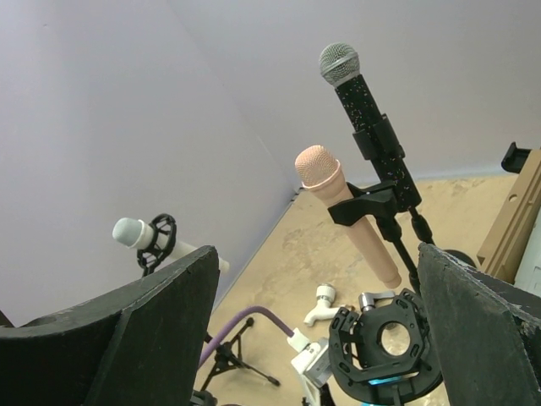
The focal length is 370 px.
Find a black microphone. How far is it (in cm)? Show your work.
Location: (375, 137)
Opposite edges: (330, 44), (410, 211)
Size in pixels = √((410 − 330)² + (211 − 44)²) = 185 px
True size ≈ 23.4 cm
Depth = focal length × true size ÷ size in pixels = 370 × 23.4 ÷ 185 = 46.8 cm
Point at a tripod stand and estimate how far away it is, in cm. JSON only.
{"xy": [228, 359], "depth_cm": 70.2}
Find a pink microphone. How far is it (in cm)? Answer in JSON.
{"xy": [318, 167], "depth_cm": 40.3}
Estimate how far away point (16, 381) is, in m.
0.056
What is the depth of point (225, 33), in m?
0.905
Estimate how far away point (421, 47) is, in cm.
69.5
